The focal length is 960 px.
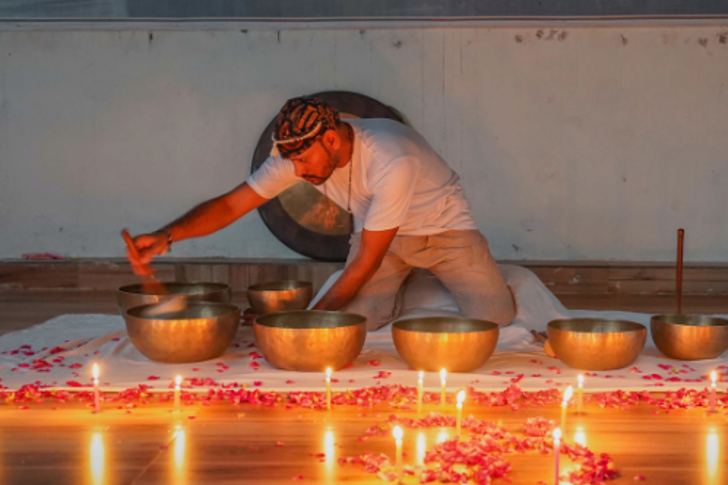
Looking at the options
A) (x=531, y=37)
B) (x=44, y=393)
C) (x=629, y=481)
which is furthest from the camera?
(x=531, y=37)

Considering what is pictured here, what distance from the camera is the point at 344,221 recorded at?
16.9ft

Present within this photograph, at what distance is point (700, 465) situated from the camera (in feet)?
7.23

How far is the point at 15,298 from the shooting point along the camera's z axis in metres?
4.88

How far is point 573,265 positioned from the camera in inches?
196

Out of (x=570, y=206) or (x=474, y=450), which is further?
(x=570, y=206)

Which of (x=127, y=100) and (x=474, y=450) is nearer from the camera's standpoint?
(x=474, y=450)

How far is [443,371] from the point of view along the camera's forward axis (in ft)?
8.60

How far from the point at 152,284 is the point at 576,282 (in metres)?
2.26

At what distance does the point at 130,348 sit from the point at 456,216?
4.24 ft

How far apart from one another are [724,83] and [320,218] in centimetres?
228

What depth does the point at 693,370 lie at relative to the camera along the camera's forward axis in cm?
308

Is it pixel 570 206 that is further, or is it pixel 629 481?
pixel 570 206

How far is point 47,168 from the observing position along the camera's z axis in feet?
17.7

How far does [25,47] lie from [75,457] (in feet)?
11.7

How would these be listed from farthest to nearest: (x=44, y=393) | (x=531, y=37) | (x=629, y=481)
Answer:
(x=531, y=37) → (x=44, y=393) → (x=629, y=481)

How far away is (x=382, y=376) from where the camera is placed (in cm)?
301

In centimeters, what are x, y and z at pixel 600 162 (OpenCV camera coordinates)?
(128, -43, 509)

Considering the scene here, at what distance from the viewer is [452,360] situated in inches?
118

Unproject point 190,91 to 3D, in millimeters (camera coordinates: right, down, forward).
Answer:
(-941, -827, 5290)

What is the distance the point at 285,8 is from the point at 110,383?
2716mm

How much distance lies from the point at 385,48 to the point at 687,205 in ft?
6.01

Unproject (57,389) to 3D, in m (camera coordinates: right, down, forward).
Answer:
(-0.91, 0.44, 2.95)
